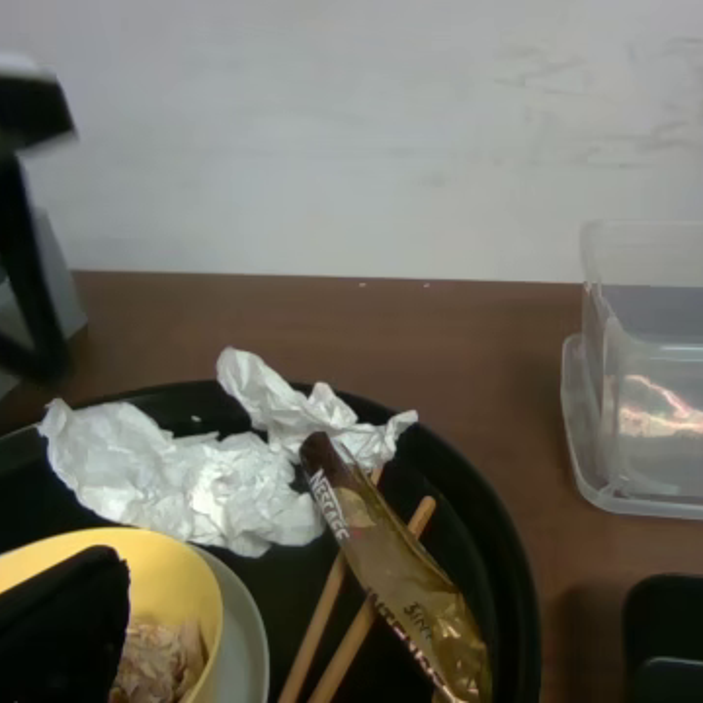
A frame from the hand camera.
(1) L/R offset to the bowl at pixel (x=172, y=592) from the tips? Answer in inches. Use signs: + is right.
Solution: -4.1
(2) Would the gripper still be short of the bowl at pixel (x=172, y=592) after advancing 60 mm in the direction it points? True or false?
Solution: True
